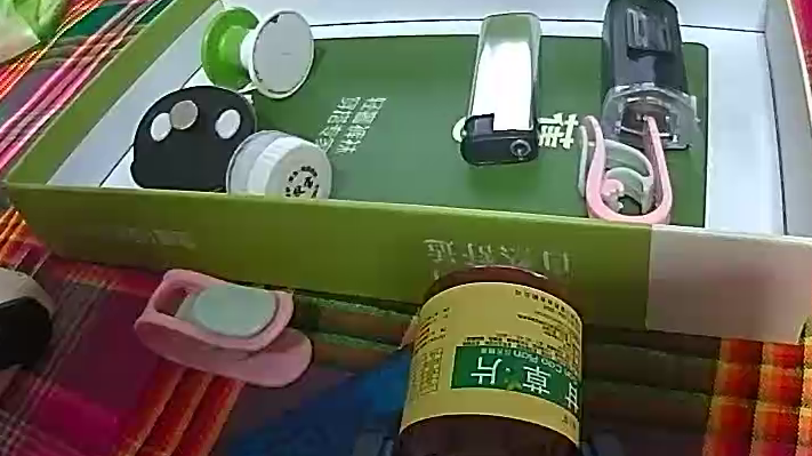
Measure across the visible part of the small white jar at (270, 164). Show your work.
Physical span ~ 2.9 cm
Endpoints: (230, 161), (332, 169)
Span in the image = sqrt((332 - 230)**2 + (169 - 161)**2) = 102 px
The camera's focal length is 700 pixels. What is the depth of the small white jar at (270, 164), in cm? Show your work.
Distance from the camera = focal length * physical span / span in the image = 700 * 2.9 / 102 = 19.9 cm
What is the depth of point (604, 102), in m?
0.197
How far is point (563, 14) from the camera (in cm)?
25.3
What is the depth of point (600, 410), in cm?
15.1
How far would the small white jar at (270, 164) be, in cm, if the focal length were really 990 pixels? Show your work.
Distance from the camera = focal length * physical span / span in the image = 990 * 2.9 / 102 = 28.1 cm
